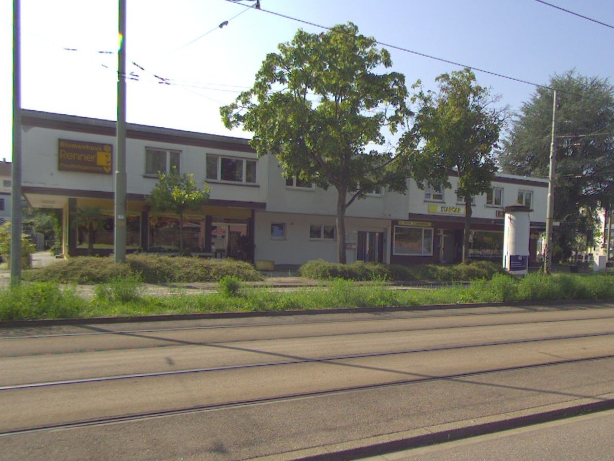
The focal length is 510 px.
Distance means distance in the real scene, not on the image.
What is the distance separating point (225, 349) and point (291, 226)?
24.9m

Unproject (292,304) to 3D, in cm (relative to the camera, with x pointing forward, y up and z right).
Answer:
(1140, -160, -31)

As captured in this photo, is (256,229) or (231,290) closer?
(231,290)

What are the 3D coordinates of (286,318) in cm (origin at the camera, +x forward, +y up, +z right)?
(1048, -175, -42)

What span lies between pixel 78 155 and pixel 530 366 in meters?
23.6

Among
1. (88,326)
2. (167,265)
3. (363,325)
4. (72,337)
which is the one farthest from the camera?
(167,265)

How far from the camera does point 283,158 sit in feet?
85.4

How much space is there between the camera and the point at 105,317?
9.46 m

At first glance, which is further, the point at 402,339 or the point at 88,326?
the point at 88,326

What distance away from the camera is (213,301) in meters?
10.8

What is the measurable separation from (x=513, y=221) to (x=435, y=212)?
6837 millimetres

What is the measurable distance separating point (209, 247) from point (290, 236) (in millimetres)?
5129

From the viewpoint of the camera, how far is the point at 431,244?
123 feet

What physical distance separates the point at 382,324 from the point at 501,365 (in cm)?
342

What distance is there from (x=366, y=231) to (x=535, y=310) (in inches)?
892

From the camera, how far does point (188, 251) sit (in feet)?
84.0

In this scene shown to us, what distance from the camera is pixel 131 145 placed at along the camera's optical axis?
2648cm

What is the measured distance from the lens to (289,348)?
7.61m

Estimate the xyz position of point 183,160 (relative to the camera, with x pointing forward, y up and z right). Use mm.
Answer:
(27646, 3482, -6445)

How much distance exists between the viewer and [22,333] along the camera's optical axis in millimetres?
8417

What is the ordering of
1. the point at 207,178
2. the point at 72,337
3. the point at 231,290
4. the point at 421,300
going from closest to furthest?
the point at 72,337
the point at 231,290
the point at 421,300
the point at 207,178

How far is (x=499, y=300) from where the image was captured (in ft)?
45.8

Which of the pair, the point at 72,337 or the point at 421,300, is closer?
the point at 72,337
